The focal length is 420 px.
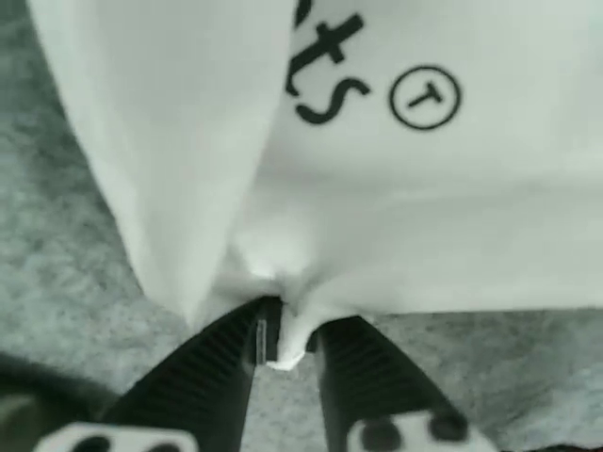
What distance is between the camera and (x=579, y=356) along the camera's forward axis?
6.13 inches

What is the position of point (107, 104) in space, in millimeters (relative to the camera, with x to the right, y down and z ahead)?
(-34, -22, 77)

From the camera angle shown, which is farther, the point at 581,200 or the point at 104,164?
the point at 581,200

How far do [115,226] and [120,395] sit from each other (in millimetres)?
60

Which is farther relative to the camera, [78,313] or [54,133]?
[78,313]

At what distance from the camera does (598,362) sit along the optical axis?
16.1 centimetres

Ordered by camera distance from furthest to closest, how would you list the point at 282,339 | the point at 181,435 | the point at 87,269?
the point at 282,339 → the point at 87,269 → the point at 181,435

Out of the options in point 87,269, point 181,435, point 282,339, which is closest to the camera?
point 181,435

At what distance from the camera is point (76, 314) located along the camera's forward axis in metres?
0.102

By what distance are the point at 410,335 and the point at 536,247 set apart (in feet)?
0.143

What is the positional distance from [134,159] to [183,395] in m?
0.049

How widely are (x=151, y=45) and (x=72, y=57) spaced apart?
0.013 m

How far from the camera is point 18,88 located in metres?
0.071

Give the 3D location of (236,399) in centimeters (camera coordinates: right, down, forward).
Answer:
(-1.4, 3.8, 9.4)

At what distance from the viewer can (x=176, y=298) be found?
4.20 inches

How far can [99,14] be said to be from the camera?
68 mm

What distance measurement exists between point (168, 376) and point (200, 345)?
0.039 ft

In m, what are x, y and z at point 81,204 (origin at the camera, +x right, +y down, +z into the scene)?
(-0.043, -0.004, 0.085)

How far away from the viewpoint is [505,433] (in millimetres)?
185

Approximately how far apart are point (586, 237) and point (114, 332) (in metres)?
0.125

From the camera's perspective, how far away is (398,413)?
0.269ft

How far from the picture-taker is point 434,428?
0.243 feet

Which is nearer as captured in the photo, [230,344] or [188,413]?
[188,413]
